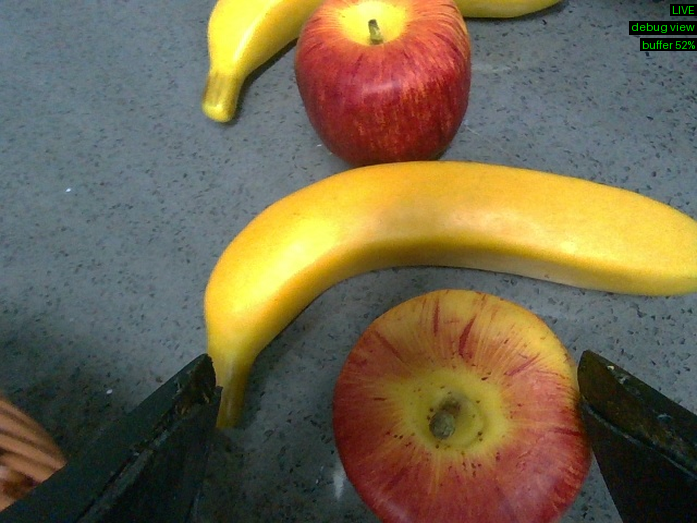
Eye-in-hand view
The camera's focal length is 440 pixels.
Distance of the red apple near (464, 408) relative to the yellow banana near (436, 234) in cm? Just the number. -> 6.3
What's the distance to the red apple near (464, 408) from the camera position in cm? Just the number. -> 10.7
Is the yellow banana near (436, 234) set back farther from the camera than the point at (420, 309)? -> yes
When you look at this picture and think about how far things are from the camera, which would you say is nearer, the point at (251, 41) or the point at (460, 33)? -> point at (460, 33)
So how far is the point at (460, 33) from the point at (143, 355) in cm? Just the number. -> 17.6
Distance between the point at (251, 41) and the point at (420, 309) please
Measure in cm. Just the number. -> 17.6
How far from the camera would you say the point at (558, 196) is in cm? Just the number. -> 14.5
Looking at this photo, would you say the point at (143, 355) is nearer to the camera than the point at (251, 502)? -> no
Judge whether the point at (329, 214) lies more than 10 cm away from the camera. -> yes
